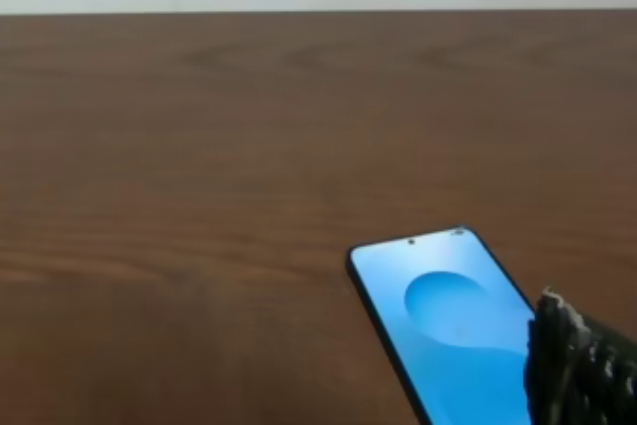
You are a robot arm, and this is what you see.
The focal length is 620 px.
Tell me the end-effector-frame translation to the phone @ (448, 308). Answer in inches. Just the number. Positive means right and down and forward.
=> [+4.0, +5.5, +6.1]
